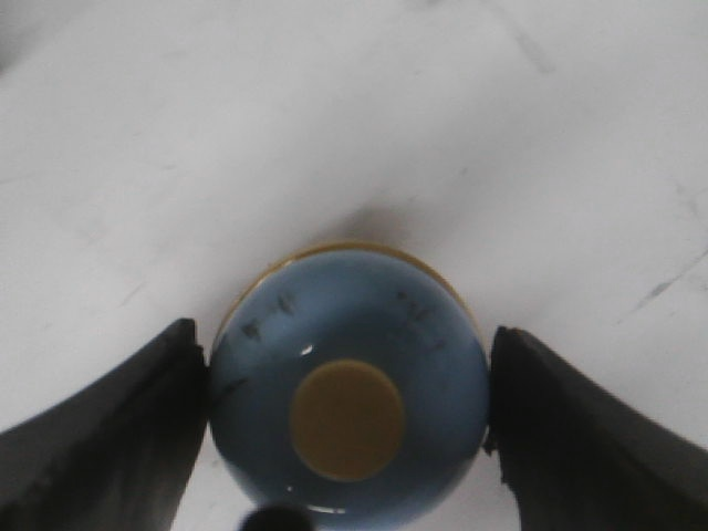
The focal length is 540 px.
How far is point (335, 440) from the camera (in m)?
0.094
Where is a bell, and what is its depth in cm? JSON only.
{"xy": [349, 386], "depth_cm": 9.4}
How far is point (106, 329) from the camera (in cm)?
16.9
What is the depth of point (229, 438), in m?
0.102
